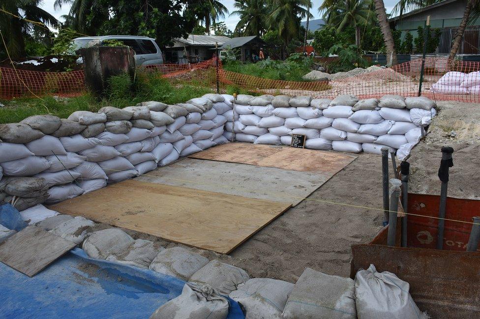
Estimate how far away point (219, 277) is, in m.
2.279
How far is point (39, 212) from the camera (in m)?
3.550
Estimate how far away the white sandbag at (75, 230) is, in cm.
306.8
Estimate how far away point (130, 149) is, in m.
4.934
